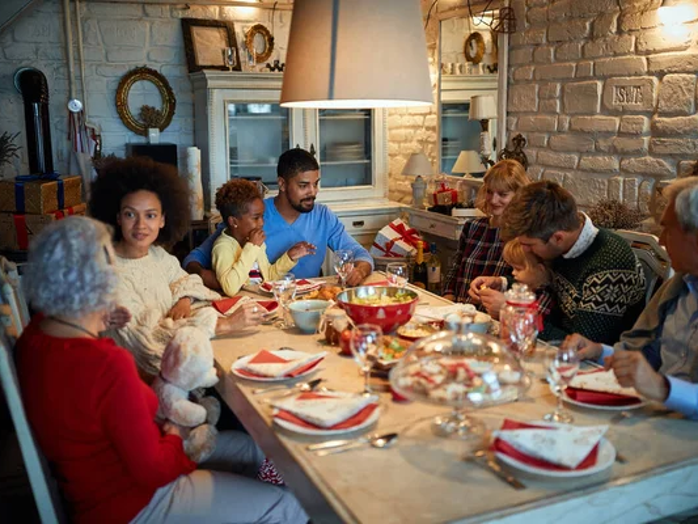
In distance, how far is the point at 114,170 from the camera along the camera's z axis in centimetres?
262

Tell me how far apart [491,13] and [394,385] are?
3443 mm

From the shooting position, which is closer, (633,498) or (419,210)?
(633,498)

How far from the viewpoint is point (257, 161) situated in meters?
5.33

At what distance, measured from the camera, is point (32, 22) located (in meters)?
4.84

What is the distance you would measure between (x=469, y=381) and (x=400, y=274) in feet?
3.83

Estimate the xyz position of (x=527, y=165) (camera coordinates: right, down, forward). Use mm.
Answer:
(1044, -564, 4207)

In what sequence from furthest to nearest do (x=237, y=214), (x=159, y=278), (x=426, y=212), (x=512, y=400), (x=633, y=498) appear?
1. (x=426, y=212)
2. (x=237, y=214)
3. (x=159, y=278)
4. (x=512, y=400)
5. (x=633, y=498)

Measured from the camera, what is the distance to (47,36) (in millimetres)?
4891

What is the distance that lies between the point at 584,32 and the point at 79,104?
322 centimetres

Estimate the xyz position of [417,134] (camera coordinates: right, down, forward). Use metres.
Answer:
(0.52, -0.97, 5.49)

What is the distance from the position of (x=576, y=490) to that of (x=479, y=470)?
0.18 meters

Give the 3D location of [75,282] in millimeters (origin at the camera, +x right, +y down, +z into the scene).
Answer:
(-611, 45, 1623)

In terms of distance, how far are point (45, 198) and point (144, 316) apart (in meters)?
1.83

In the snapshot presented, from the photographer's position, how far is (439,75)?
502 cm

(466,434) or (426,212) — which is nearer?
(466,434)

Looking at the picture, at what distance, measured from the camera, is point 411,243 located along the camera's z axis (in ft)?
15.9

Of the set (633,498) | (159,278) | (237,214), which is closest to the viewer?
(633,498)

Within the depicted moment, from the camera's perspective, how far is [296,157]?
342 cm

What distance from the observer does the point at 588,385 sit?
5.75 feet

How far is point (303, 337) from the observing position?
2.30m

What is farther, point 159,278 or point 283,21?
point 283,21

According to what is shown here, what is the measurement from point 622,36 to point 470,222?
1233 millimetres
